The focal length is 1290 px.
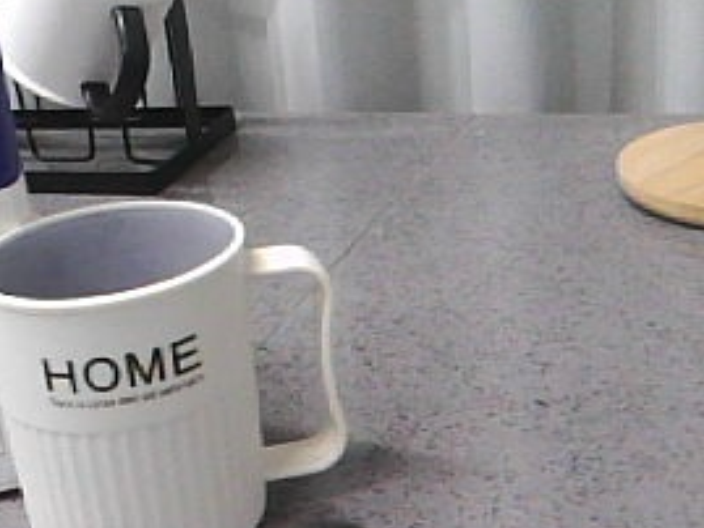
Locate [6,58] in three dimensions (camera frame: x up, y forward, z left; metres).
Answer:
(0.113, 0.699, 0.189)

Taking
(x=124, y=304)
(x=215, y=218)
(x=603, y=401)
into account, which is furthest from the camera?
(x=603, y=401)

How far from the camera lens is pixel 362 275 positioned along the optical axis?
1.960ft

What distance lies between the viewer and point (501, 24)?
32.49 inches

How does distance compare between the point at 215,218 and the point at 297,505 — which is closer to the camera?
the point at 215,218

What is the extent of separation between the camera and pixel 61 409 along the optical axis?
36.1 centimetres

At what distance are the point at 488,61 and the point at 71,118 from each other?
0.28 m

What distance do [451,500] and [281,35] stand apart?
517 millimetres

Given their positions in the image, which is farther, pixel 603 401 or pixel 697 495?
pixel 603 401

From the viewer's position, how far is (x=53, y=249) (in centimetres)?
40.3

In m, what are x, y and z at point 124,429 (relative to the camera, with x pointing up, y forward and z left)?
(-0.047, 0.362, 0.065)

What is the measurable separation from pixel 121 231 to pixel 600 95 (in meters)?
0.51

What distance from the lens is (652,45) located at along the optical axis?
0.82m

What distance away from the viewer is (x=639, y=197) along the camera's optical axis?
2.076 feet

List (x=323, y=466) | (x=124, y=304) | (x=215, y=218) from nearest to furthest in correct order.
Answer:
(x=124, y=304)
(x=215, y=218)
(x=323, y=466)

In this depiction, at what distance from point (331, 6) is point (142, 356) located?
53.1 cm

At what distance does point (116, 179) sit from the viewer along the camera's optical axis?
2.404 feet

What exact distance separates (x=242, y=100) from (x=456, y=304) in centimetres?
40.6

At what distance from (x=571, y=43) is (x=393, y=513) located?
1.620 ft

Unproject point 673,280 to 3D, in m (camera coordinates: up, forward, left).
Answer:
(-0.007, 0.562, -0.138)

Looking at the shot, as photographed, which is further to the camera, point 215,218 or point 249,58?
point 249,58

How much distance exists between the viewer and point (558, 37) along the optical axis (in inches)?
32.78

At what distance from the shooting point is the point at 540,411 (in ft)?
1.53
